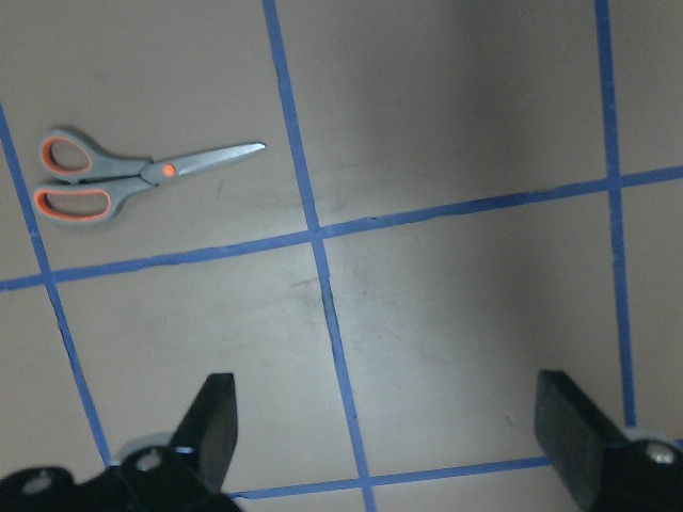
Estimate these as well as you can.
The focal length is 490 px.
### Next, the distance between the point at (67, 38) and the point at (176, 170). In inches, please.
~5.0 inches

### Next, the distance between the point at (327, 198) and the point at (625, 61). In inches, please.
~9.8 inches

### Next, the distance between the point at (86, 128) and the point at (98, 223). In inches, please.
~3.0 inches

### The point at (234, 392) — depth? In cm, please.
It's 13.6 centimetres away.

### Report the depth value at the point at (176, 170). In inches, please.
Its depth is about 15.3 inches.

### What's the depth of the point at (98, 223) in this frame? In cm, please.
Roughly 40.4 centimetres from the viewpoint.

